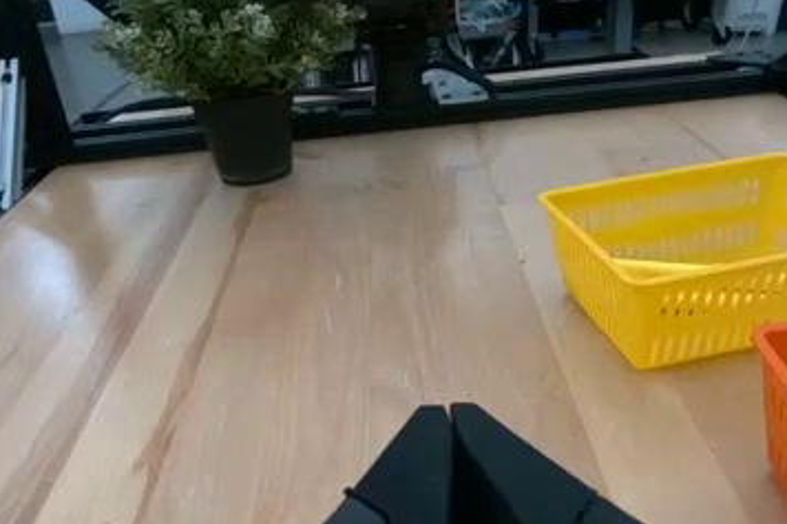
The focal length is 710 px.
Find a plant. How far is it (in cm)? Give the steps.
Position in the image: (211, 43)
Endpoints: (118, 4), (341, 4)
Apparent size = 341 − 118 = 223 px
Real size ≈ 16.6 cm
Distance from the camera = focal length × real size / apparent size = 710 × 16.6 / 223 = 52.9 cm
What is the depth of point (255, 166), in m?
0.60
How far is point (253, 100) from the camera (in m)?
0.56
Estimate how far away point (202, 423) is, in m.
0.34
